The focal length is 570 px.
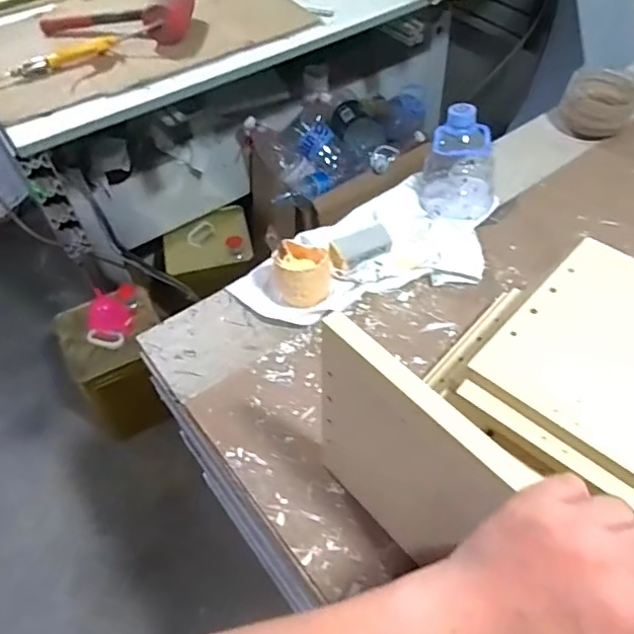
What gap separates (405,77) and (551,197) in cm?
117.6

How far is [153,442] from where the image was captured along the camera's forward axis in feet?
5.322

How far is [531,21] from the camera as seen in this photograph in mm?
1509

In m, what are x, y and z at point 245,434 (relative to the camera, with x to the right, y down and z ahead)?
(-0.069, 0.114, 0.555)

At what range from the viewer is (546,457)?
1.357 feet

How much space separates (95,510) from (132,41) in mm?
1167

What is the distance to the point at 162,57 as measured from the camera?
3.837 feet

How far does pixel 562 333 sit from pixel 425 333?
17.3cm

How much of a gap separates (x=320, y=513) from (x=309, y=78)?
1.430 m

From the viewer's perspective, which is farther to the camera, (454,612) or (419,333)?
(419,333)

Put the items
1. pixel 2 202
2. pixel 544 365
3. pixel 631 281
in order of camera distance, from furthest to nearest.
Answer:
pixel 2 202, pixel 631 281, pixel 544 365

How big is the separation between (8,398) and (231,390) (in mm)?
1422

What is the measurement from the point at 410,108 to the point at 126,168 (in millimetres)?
723

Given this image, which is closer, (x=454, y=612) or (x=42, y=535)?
(x=454, y=612)

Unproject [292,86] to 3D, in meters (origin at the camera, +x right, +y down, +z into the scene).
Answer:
(-0.070, -0.657, 1.648)

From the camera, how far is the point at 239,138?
5.317ft

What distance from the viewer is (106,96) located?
1.036 meters

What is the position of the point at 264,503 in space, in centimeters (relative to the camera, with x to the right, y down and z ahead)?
(-4.6, 16.7, 51.0)

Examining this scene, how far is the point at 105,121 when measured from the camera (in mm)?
1049

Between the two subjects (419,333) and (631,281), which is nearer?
(631,281)

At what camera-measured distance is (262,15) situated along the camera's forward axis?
4.171 feet

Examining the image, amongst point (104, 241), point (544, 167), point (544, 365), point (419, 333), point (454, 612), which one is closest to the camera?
point (454, 612)

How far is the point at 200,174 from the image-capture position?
157.2 centimetres
